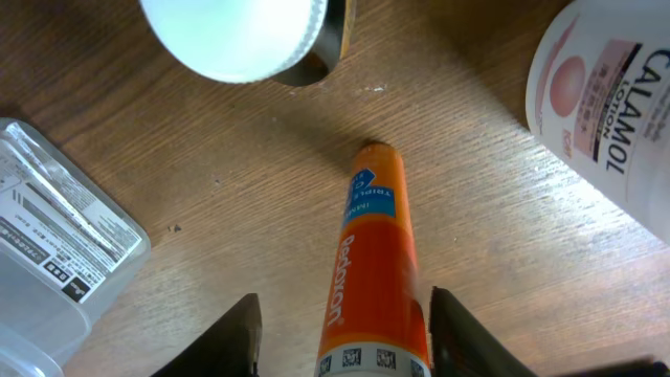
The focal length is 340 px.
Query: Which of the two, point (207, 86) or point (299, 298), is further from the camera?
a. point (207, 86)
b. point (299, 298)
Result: b
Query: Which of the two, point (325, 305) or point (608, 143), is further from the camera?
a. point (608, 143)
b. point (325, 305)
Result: b
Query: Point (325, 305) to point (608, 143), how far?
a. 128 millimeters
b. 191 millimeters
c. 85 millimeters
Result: b
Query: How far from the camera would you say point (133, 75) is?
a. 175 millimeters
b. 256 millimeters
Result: a
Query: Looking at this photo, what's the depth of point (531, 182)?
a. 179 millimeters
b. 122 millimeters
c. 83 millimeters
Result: a
